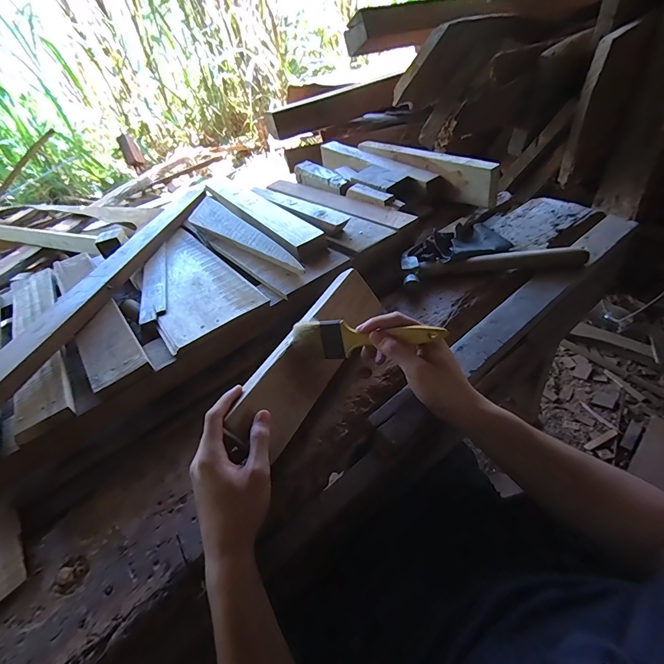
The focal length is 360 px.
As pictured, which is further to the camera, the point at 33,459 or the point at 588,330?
the point at 588,330

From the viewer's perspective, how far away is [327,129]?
185.0cm

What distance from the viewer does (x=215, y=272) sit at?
0.627 metres

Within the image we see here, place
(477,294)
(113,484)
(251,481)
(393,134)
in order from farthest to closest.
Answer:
(393,134)
(477,294)
(113,484)
(251,481)

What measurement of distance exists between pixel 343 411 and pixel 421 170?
56.4 centimetres

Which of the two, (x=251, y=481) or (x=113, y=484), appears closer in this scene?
(x=251, y=481)

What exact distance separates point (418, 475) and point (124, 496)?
13.44 inches

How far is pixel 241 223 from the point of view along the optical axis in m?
0.667

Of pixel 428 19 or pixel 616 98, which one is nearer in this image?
pixel 616 98

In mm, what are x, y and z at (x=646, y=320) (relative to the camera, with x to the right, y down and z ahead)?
(1117, -40, 1287)

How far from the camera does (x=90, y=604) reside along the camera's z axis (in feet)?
1.121

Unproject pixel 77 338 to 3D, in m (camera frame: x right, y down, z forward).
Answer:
(-0.363, 0.010, 0.518)

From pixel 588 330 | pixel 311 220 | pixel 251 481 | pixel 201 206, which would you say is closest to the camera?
pixel 251 481

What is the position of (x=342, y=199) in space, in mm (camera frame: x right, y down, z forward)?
(22, -284, 777)

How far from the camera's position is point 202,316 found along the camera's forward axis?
528mm

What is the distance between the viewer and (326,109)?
69.37 inches

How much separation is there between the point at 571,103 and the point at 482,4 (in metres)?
0.509

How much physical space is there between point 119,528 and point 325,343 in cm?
29.9

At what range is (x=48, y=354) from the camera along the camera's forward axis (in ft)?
1.597

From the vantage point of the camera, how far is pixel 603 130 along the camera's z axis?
116.4cm

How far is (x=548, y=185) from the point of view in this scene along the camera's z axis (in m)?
1.288

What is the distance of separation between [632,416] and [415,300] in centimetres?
95.2

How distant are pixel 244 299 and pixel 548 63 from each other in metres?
1.146
